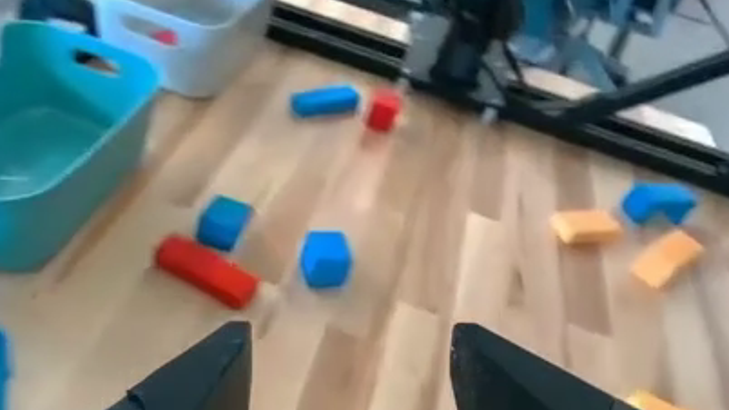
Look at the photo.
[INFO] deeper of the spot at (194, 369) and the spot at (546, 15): The spot at (546, 15).
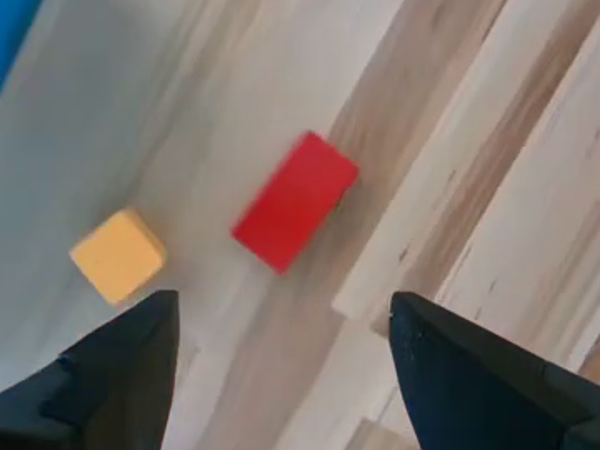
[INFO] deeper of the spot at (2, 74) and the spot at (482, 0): The spot at (482, 0).
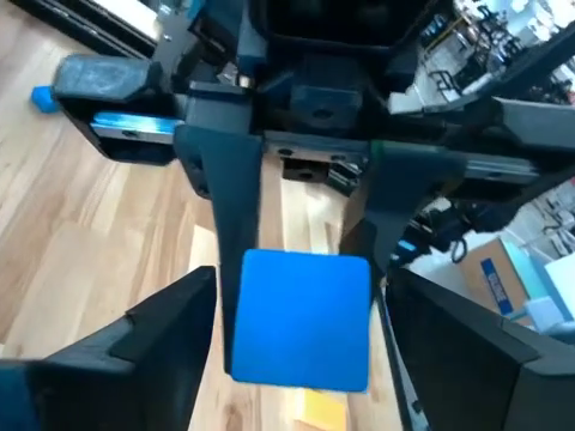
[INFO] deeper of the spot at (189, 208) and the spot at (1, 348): The spot at (189, 208).
